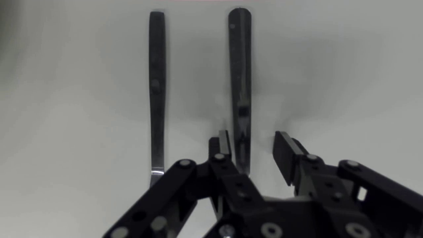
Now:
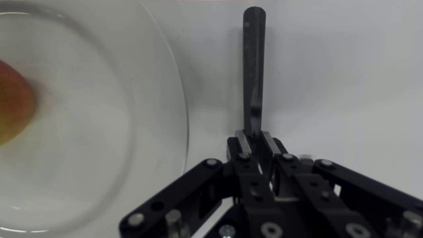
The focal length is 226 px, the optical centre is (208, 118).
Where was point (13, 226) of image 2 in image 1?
out of view
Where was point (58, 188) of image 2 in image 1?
out of view
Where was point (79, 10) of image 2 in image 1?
out of view
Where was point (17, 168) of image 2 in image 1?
out of view
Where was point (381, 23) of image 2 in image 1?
out of view
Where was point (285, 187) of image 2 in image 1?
on the gripper
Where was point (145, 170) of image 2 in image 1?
out of view
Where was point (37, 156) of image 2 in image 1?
out of view
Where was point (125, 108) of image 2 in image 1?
out of view
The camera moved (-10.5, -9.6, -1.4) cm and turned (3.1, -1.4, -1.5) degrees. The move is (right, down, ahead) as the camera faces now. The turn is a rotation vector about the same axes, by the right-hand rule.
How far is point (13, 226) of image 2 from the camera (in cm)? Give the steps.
Same point in image 1: out of view, so can't triangulate
Estimated depth ~ 17.8 cm
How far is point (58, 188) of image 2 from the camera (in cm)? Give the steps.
Same point in image 1: out of view, so can't triangulate
Estimated depth ~ 17.5 cm
